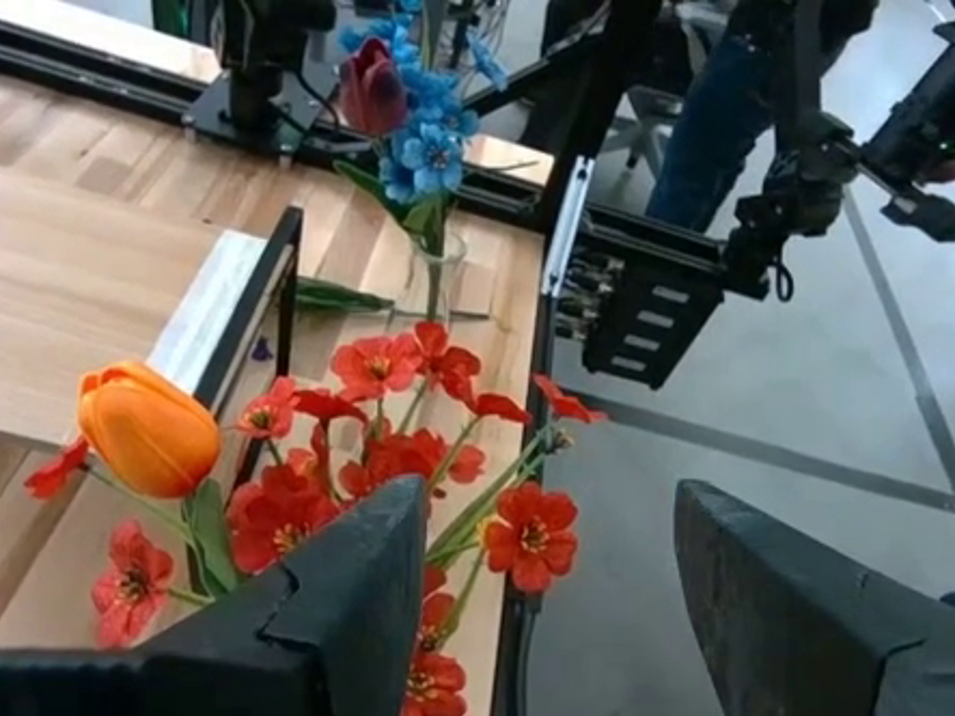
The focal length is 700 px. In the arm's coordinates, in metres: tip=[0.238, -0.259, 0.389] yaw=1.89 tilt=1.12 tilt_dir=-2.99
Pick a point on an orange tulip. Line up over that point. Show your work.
Orange tulip: pixel (149, 430)
Where the gripper would land: below the picture
Error right in the picture ≈ -0.086 m
Error up in the picture ≈ 0.067 m
Picture right, in the arm's axes = (cos(yaw), sin(yaw)) = (cos(1.89), sin(1.89)) = (-0.314, 0.949)
Picture up, in the arm's axes = (-sin(yaw), cos(yaw)) = (-0.949, -0.314)
Move = error right × picture right + error up × picture up = -0.086 × (-0.314, 0.949) + 0.067 × (-0.949, -0.314) = (-0.037, -0.103) m
New position = tip + move = (0.238, -0.259) + (-0.037, -0.103) = (0.201, -0.362) m
Distance to move = √((-0.037)² + (-0.103)²) = 0.109 m
Lined up before the move (within 0.02 m)? 0.109 ≥ 0.02, so no
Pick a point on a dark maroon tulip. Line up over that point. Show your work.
Dark maroon tulip: pixel (369, 78)
Where the gripper would land: below the picture
Error right in the picture ≈ -0.053 m
Error up in the picture ≈ 0.315 m
Picture right, in the arm's axes = (cos(yaw), sin(yaw)) = (cos(1.89), sin(1.89)) = (-0.314, 0.949)
Picture up, in the arm's axes = (-sin(yaw), cos(yaw)) = (-0.949, -0.314)
Move = error right × picture right + error up × picture up = -0.053 × (-0.314, 0.949) + 0.315 × (-0.949, -0.314) = (-0.282, -0.149) m
New position = tip + move = (0.238, -0.259) + (-0.282, -0.149) = (-0.044, -0.408) m
Distance to move = √((-0.282)² + (-0.149)²) = 0.319 m
Lined up before the move (within 0.02 m)? 0.319 ≥ 0.02, so no
